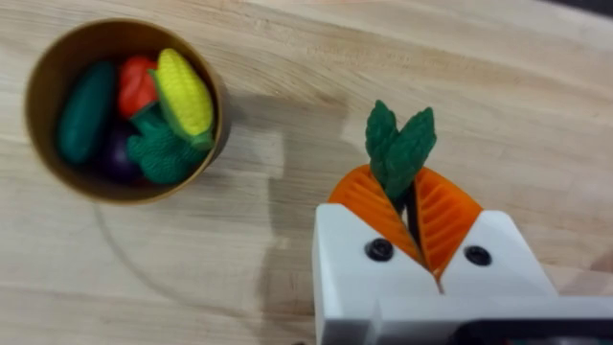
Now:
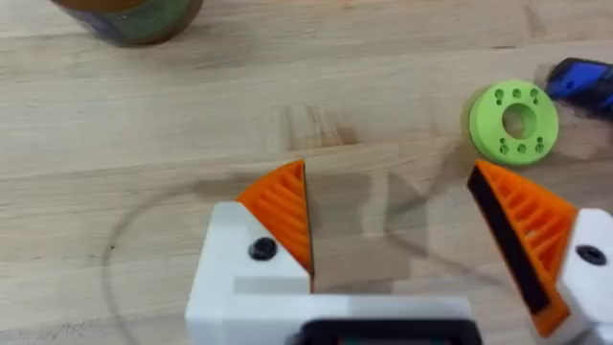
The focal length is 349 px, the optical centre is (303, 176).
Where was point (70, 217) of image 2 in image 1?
out of view
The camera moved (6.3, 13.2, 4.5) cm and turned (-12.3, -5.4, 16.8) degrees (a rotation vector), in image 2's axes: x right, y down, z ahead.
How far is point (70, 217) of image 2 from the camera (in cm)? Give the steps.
Same point in image 1: out of view, so can't triangulate
Estimated depth ≈ 25.1 cm
